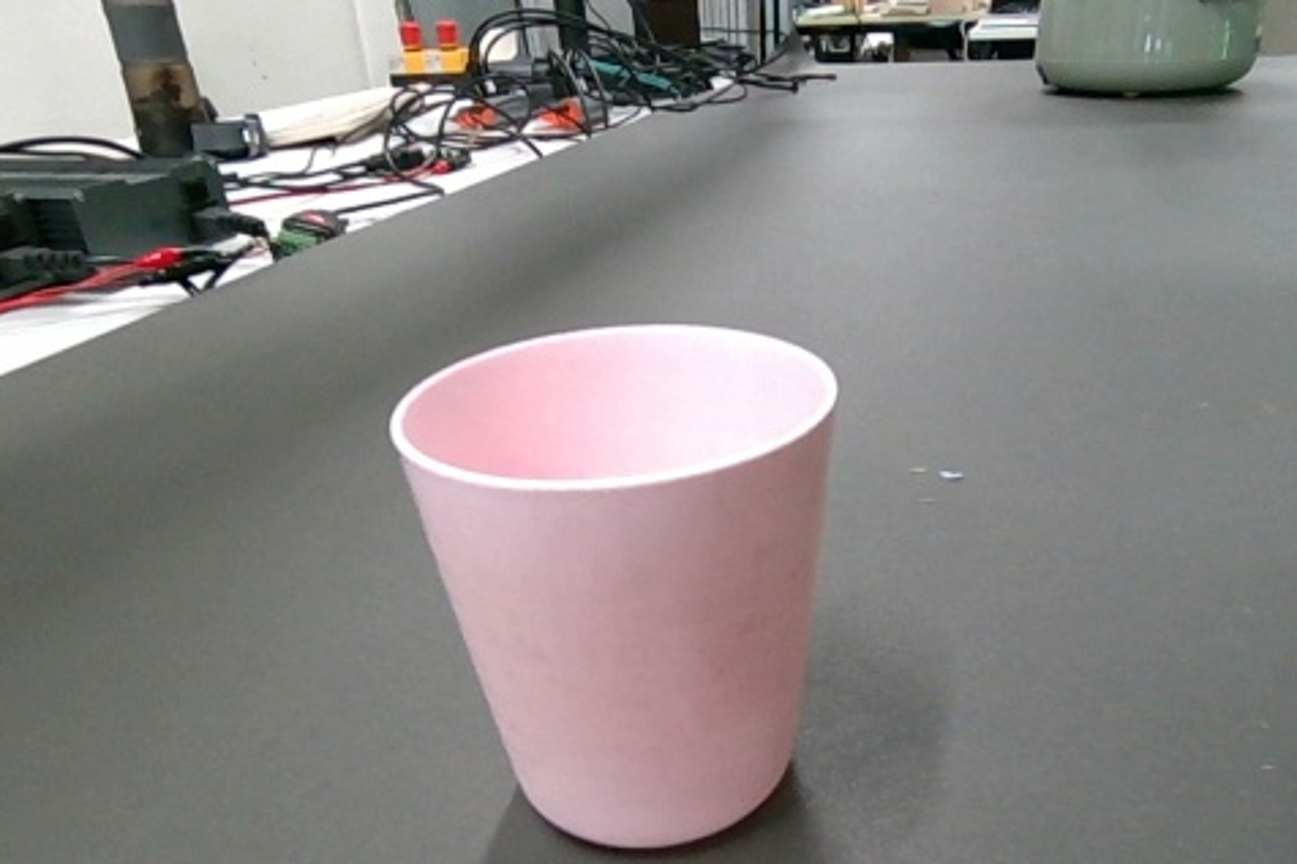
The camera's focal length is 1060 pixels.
Of the pot and the pink cup, nearest the camera position is the pink cup.
At full length, the pink cup measures close to 0.100 m.
The true width of the pink cup is 0.065 m.
